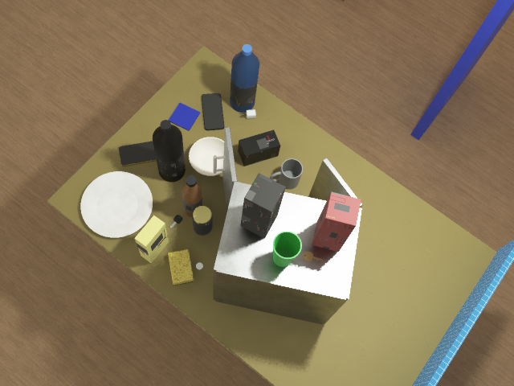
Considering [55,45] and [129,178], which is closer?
[129,178]

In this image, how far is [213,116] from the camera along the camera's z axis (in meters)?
2.098

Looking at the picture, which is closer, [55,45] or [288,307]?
[288,307]

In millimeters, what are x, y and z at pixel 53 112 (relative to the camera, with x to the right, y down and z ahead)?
(-939, -369, 2822)

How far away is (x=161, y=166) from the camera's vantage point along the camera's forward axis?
190.8cm

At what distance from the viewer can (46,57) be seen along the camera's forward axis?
9.618 feet

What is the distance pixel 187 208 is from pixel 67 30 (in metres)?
1.559

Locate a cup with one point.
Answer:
(286,248)

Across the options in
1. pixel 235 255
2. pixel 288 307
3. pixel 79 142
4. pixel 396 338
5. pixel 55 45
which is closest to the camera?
pixel 235 255

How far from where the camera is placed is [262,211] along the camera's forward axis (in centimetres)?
142.7

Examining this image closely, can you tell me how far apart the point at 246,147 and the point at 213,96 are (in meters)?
0.265

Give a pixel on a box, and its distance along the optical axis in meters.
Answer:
(152,239), 1.745 meters

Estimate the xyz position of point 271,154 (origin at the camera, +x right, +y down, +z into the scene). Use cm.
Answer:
(4.9, -12.7, 203.7)

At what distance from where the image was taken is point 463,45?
10.275 ft

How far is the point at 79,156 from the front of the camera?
274.9 cm

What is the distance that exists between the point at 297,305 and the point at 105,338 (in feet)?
3.528

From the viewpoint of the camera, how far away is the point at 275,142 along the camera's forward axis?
6.547 ft

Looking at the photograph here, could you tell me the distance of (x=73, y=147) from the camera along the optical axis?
2.763m

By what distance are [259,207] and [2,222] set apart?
5.305 ft
